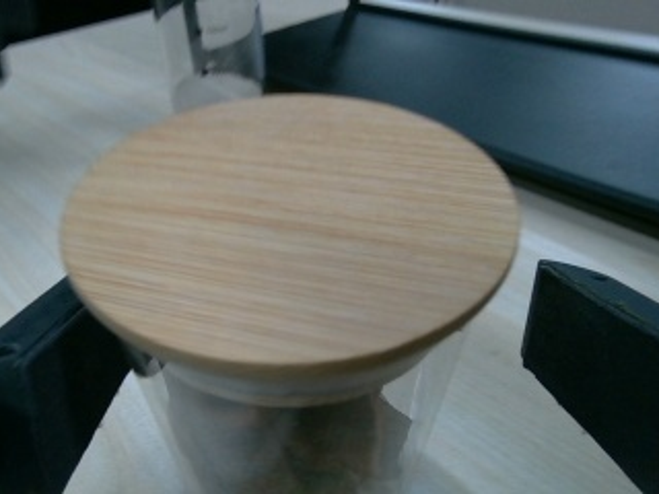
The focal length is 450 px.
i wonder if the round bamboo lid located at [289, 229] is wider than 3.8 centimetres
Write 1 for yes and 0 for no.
1
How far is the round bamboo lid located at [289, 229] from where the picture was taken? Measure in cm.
6.3 centimetres.
